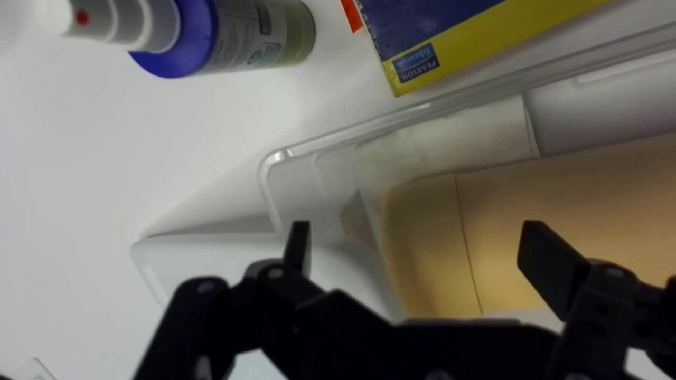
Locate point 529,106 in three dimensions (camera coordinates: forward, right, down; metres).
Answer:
(0.262, 0.127, -0.057)

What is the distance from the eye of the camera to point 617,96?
0.806 ft

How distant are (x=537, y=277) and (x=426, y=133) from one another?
15.8cm

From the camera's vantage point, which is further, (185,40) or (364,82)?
(364,82)

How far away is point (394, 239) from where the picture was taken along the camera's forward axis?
0.237 metres

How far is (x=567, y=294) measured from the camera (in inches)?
5.03

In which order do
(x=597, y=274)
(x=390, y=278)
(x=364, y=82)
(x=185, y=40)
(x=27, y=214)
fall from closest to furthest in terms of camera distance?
1. (x=597, y=274)
2. (x=185, y=40)
3. (x=390, y=278)
4. (x=364, y=82)
5. (x=27, y=214)

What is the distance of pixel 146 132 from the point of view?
0.361m

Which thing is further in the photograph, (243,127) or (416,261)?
(243,127)

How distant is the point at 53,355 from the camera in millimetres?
532

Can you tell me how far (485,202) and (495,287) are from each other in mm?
48

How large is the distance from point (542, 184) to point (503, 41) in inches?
3.29

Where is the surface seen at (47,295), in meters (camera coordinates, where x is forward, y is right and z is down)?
(0.488, -0.369, 0.133)

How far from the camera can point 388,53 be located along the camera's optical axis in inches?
9.36

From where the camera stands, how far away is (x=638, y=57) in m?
0.236

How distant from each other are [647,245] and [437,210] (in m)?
0.103

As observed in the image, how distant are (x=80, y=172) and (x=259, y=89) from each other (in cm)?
23.0

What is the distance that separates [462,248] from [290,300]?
0.142 m

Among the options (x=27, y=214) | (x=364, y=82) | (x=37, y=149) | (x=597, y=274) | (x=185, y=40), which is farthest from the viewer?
(x=27, y=214)

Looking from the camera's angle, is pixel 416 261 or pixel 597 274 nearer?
pixel 597 274

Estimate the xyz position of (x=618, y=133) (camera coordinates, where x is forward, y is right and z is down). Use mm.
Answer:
(253, 181, -37)

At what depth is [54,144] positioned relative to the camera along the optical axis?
1.306 ft

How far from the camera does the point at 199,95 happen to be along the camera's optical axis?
333mm
